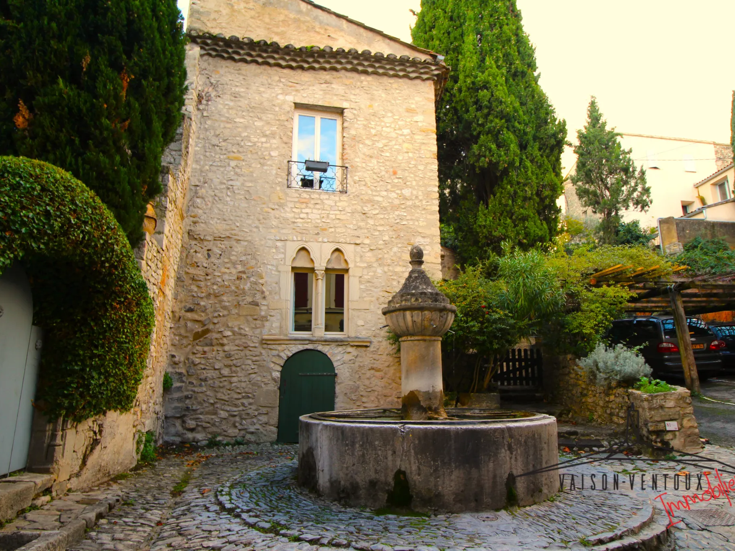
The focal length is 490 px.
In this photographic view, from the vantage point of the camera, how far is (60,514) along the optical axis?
4.03m

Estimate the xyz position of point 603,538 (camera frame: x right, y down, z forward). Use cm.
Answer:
(166, 185, 345)

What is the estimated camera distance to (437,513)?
157 inches

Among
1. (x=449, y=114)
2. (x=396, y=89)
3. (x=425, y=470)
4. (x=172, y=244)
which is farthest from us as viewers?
(x=449, y=114)

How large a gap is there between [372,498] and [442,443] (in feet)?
2.48

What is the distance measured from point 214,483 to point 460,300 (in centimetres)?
520

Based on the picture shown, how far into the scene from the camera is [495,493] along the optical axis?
4106 millimetres

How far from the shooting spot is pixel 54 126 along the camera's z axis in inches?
204

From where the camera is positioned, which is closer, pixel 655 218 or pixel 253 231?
pixel 253 231

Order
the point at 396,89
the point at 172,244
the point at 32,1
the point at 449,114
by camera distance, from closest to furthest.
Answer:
1. the point at 32,1
2. the point at 172,244
3. the point at 396,89
4. the point at 449,114

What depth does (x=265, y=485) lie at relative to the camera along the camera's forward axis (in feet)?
16.9

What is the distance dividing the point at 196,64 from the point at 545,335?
28.8 ft

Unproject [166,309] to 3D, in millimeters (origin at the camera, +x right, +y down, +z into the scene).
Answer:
(-3337, 563, 8186)

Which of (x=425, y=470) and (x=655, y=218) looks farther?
(x=655, y=218)

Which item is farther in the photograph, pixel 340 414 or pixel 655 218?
pixel 655 218

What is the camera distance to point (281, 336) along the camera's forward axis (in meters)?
8.98

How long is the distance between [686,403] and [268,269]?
23.1ft

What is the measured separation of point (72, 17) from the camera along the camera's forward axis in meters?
5.51

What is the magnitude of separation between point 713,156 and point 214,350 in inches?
1078

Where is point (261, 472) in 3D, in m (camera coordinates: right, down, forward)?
(-1.28, 2.36, 5.90)

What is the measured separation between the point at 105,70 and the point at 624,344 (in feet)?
34.8

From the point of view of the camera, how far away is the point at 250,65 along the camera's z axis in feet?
33.3

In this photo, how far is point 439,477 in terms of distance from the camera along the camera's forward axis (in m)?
4.05
